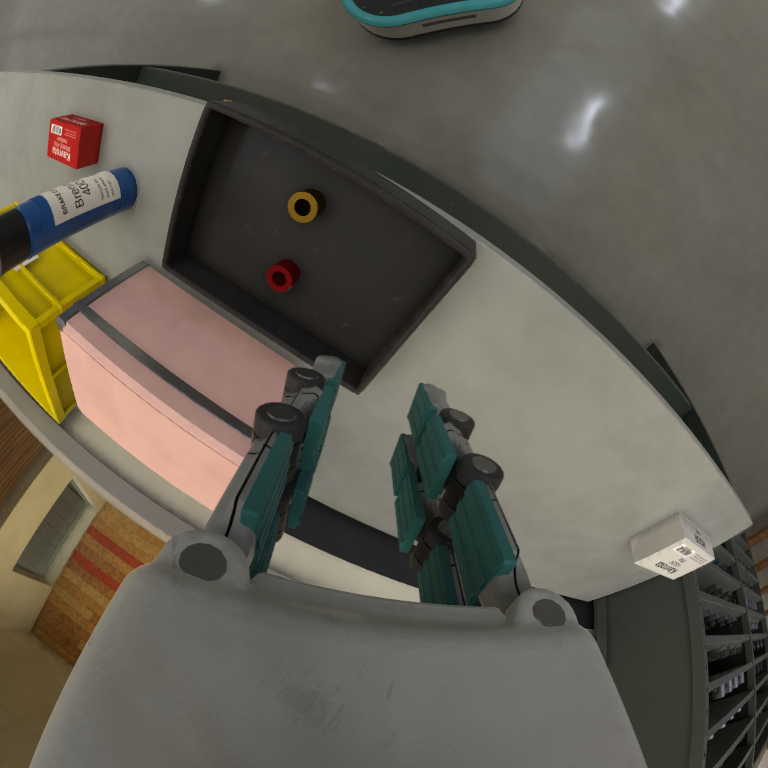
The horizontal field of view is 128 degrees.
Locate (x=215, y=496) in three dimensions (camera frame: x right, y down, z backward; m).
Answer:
(-0.216, 0.144, -0.389)

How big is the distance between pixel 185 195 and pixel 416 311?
0.265 m

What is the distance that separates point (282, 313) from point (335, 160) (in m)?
0.194

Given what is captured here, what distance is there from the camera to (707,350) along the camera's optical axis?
951 mm

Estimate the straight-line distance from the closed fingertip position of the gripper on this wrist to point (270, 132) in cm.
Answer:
24.8

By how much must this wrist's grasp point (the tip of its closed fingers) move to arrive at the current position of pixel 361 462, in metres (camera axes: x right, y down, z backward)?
(-0.029, 0.101, -0.385)

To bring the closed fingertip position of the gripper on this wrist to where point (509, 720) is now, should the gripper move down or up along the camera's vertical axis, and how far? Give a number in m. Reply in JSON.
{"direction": "down", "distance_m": 0.023}

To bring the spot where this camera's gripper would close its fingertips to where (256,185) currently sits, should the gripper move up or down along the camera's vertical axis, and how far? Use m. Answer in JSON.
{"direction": "up", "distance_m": 0.219}

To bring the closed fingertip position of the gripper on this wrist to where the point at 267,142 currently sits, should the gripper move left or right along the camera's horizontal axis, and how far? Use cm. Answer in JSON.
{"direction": "left", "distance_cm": 10.2}

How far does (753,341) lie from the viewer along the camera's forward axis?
83.8 cm

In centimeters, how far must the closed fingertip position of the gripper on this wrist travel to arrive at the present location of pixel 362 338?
23.9

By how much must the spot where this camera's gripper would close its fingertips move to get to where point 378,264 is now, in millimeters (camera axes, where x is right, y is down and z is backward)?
(2, -137, -168)

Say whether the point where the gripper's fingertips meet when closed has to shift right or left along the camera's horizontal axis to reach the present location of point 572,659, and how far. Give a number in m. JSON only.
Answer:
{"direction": "right", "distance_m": 0.039}

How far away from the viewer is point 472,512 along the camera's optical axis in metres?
0.085

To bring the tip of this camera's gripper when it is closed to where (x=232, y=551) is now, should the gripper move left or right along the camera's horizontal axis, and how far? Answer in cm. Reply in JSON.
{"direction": "left", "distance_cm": 1.7}

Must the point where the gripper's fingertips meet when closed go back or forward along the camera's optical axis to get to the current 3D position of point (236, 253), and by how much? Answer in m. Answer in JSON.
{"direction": "forward", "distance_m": 0.191}

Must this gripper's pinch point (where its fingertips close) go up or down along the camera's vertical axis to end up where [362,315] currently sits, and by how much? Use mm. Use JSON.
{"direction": "up", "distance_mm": 94}

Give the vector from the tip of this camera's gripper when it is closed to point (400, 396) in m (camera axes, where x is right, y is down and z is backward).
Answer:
(0.027, -0.007, -0.279)

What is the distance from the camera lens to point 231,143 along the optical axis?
10.14 inches

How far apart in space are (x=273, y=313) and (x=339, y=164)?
19.2 centimetres
